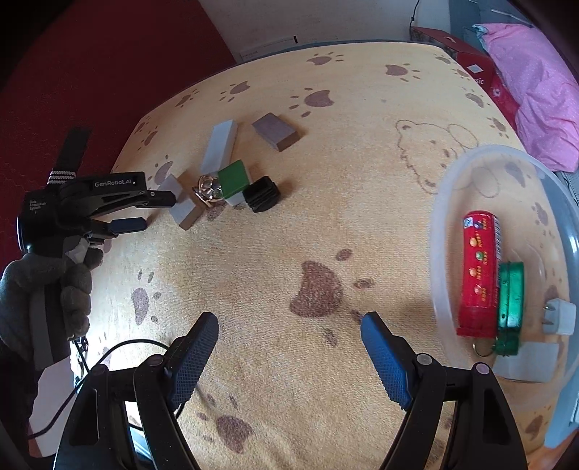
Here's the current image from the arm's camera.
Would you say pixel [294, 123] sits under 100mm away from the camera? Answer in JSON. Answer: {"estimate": false}
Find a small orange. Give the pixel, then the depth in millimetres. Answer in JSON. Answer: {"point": null, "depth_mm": null}
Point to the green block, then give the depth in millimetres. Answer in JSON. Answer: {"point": [234, 179], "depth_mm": 201}
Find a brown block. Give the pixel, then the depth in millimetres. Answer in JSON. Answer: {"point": [277, 130], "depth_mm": 213}
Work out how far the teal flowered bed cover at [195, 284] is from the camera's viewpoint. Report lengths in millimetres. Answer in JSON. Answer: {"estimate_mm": null}
